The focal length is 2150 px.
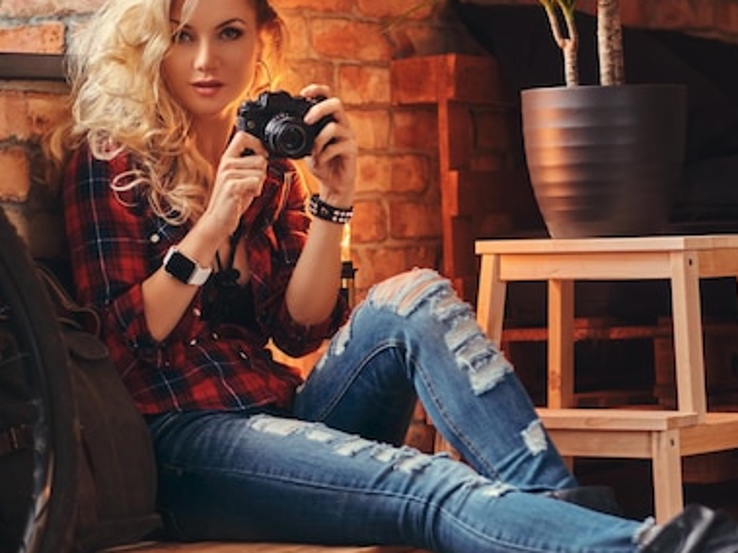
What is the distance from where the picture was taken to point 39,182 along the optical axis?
9.48ft

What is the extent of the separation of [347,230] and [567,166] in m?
0.49

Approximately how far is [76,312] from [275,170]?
0.37 m

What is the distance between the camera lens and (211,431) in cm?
268

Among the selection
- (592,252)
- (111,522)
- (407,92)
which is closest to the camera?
(111,522)

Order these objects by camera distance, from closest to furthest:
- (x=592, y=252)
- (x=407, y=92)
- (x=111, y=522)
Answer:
(x=111, y=522)
(x=592, y=252)
(x=407, y=92)

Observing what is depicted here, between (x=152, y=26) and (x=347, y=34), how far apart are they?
35.8 inches

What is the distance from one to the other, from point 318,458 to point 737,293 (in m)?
1.20

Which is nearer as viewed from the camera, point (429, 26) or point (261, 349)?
point (261, 349)

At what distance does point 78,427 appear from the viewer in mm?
2388

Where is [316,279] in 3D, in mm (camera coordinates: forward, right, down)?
(2839, -69, 4)

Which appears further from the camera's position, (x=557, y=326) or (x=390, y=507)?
(x=557, y=326)

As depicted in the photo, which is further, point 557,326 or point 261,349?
point 557,326

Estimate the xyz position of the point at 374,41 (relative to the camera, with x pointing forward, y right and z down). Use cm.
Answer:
(374, 1, -41)

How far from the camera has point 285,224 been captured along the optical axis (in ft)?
9.58

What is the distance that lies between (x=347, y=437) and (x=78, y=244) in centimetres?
44

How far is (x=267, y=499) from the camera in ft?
8.61

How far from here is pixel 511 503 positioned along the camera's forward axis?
2472mm

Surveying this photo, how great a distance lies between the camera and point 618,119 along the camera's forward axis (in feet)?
10.6

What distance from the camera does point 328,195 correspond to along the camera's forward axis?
2851 mm

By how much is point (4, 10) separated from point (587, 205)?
1.01 metres

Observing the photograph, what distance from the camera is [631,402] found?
3.75 meters

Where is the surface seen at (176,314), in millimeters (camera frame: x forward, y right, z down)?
(2678, -240, 47)
